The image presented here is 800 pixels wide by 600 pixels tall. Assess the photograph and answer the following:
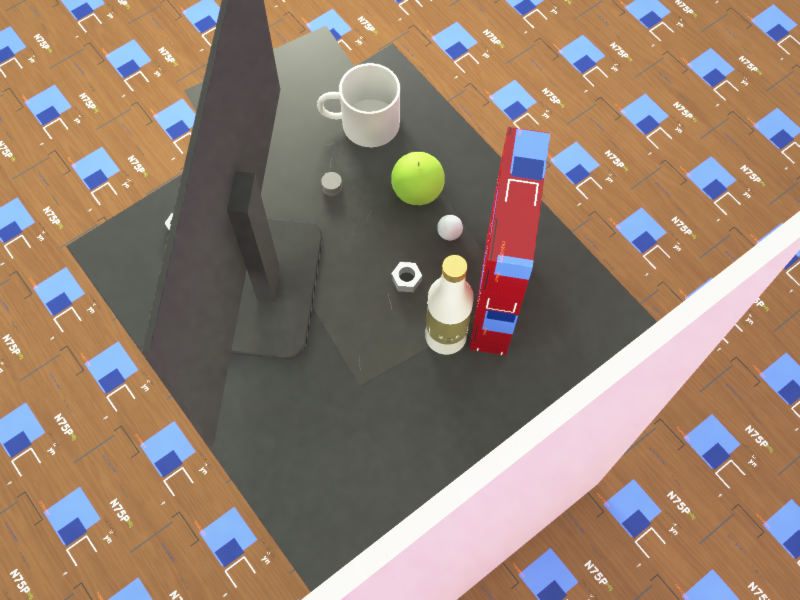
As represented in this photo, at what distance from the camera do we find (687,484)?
2.090 metres

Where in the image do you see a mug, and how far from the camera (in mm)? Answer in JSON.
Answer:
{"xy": [367, 97], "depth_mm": 1534}

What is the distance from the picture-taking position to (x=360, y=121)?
56.93 inches

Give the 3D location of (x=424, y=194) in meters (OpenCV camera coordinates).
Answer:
(0.036, -0.157, 1.414)

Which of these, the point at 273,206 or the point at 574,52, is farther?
the point at 574,52

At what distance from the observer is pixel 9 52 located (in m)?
2.553

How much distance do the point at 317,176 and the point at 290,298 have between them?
21.5 centimetres

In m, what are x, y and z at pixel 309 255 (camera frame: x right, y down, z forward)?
(-0.135, -0.066, 1.420)

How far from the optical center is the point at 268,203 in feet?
4.812

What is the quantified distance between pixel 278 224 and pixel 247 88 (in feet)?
0.944

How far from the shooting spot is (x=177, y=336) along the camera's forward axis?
983mm

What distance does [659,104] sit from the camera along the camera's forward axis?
98.07 inches

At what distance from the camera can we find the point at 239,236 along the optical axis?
1.203 meters

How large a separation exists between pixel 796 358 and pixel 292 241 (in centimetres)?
135.1

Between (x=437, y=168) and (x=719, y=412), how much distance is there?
109.3cm

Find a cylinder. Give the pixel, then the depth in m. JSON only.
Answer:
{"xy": [331, 184], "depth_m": 1.455}

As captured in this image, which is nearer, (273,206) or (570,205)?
(273,206)

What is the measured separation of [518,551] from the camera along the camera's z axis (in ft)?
6.666

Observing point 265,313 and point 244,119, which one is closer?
point 244,119
